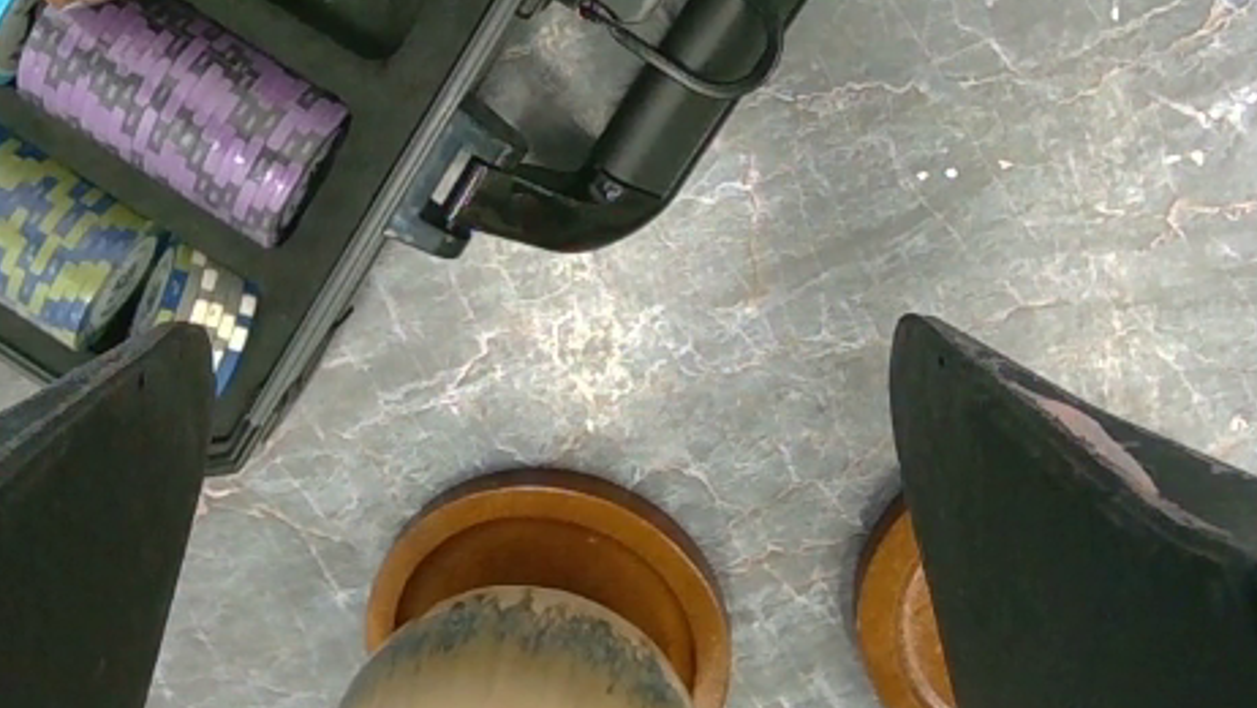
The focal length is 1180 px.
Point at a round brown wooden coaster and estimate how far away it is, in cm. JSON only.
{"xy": [537, 526], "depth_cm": 33.8}
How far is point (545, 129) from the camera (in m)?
0.32
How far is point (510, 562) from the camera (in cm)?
33.6
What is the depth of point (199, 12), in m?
0.27
